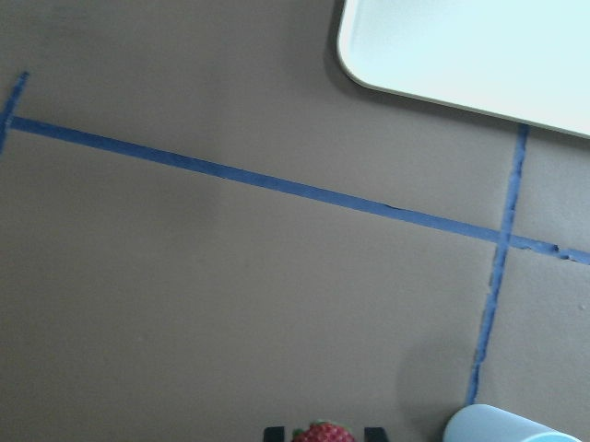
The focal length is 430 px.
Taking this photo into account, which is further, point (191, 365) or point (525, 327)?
point (525, 327)

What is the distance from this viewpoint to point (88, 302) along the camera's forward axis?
314mm

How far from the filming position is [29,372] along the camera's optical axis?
0.30 m

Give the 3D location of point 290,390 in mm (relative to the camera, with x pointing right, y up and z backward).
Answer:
(-4, -127, -326)

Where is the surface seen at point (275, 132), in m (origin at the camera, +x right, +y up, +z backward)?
(-0.016, 0.072, -0.338)

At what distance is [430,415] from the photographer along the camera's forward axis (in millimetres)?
336

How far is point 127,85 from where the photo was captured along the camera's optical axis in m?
0.33

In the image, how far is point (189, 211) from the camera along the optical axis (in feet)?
1.07

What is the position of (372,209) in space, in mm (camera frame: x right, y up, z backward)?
(62, 11, -342)

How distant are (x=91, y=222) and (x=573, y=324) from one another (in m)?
0.39

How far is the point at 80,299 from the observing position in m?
0.31

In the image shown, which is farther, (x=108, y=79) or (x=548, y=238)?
(x=548, y=238)

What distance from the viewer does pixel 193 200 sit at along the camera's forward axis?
0.33 metres

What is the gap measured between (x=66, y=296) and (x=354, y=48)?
292 mm

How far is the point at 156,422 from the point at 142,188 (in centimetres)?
17.3

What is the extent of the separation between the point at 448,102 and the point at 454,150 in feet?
0.13

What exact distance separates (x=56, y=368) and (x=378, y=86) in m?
0.32

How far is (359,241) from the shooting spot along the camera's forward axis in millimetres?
340

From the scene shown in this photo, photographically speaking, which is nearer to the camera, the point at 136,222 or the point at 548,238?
the point at 136,222

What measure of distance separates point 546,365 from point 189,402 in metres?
0.29

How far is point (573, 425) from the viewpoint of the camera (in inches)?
13.72
